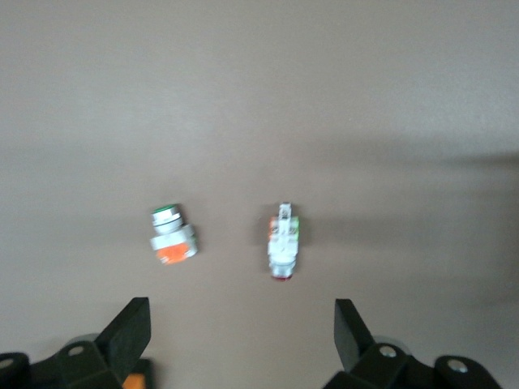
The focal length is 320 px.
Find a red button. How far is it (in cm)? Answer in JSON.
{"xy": [284, 244], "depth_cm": 33.1}
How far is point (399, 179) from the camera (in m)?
0.345
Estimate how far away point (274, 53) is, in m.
0.327
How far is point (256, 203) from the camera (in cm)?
36.2
